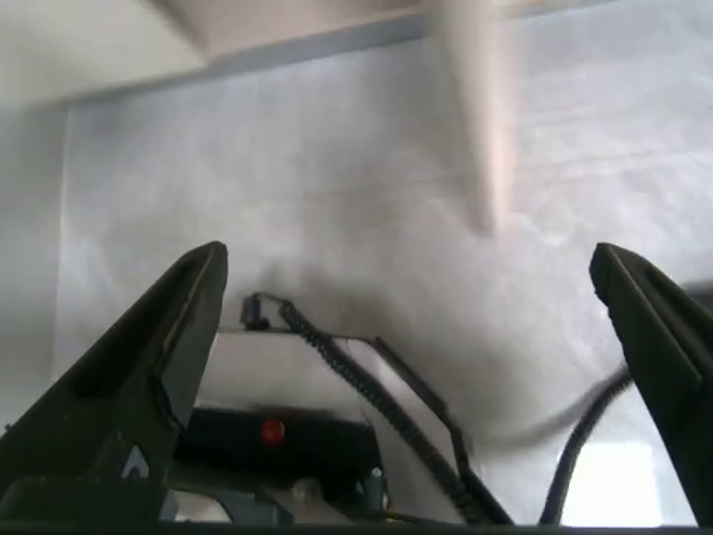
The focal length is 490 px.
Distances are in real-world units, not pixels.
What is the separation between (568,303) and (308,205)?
1.559 ft

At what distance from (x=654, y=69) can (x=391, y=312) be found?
579mm

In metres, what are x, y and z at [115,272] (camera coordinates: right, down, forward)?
(-0.491, 0.010, 1.008)

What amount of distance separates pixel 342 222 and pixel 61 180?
0.634 metres

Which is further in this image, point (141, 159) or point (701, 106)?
point (141, 159)

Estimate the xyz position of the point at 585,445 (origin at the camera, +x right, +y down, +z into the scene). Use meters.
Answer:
(0.345, 0.267, 0.716)

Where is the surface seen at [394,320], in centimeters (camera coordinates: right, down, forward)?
(6.5, 9.0, 82.9)

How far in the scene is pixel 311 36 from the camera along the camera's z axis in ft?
2.428

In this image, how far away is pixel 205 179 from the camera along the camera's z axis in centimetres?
96.1

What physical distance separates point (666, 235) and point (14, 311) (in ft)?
3.834

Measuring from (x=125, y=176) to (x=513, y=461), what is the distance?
91.2cm

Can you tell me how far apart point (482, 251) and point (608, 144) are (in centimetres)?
26.2

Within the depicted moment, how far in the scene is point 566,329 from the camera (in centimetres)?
75.0

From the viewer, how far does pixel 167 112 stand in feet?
3.261

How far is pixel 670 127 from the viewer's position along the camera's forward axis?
2.420ft

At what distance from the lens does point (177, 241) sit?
96.3 centimetres

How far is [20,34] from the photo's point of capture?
28.62 inches

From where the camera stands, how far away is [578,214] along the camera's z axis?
2.498 feet

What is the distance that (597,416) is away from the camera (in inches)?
28.04
